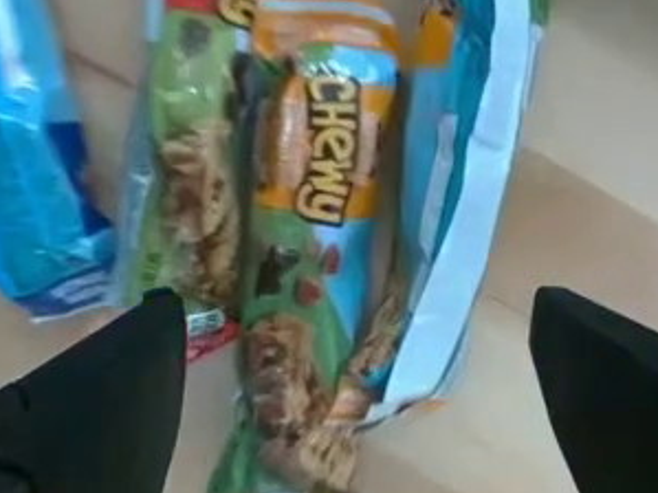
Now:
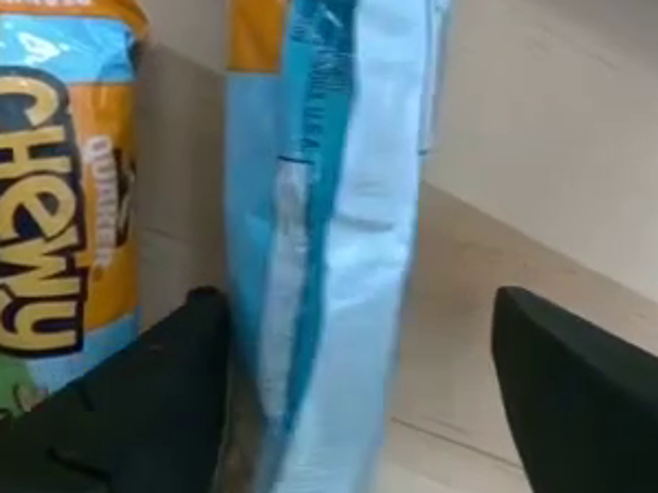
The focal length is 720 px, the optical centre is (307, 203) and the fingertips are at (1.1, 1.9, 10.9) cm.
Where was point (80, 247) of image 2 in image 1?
[351, 170]
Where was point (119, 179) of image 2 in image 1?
[378, 139]
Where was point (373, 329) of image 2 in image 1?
[487, 204]
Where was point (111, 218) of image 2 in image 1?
[370, 159]
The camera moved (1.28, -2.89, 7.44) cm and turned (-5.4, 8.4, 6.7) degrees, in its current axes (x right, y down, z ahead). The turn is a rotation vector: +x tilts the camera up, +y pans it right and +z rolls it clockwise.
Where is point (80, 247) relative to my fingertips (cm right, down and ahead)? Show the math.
Match in image 1: (351, 170)
Lens distortion: small
Corrected for the turn = (351, 170) rotated by (5.4, -8.4, -6.7) degrees = (237, 103)
Shift in x = 237 - 80 = 157 px
Pixels from centre = 237 - 307 = -70 px
Depth = (focal length · move right - pixels from centre · move ahead) / shift = (720 · 1.28 - (-70) · 7.44) / 157 = (921.6 - (-520.8)) / 157 = 1442.4 / 157 = 9.2 cm
Right of the camera = (x - centre x) · depth / focal length = (80 - 307) · 9.2 / 720 = -2.9 cm
Down from the camera = (y - centre y) · depth / focal length = (247 - 203) · 9.2 / 720 = 0.6 cm
Offset = (right, down, depth) - fingertips = (-2.9, 0.6, 9.2) - (1.1, 1.9, 10.9) = (-4.0, -1.3, -1.7) cm
Between the fingers? no
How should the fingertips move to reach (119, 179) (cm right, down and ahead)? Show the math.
Match in image 1: (378, 139)
Lens distortion: small
Corrected for the turn = (378, 139) rotated by (5.4, -8.4, -6.7) degrees = (261, 68)
Shift in x = 261 - 119 = 142 px
Pixels from centre = 261 - 307 = -46 px
Depth = (focal length · move right - pixels from centre · move ahead) / shift = (720 · 1.28 - (-46) · 7.44) / 142 = (921.6 - (-342.24)) / 142 = 1263.84 / 142 = 8.9 cm
Right of the camera = (x - centre x) · depth / focal length = (119 - 307) · 8.9 / 720 = -2.3 cm
Down from the camera = (y - centre y) · depth / focal length = (179 - 203) · 8.9 / 720 = -0.3 cm
Offset = (right, down, depth) - fingertips = (-2.3, -0.3, 8.9) - (1.1, 1.9, 10.9) = (-3.4, -2.2, -2.0) cm
Between the fingers? no
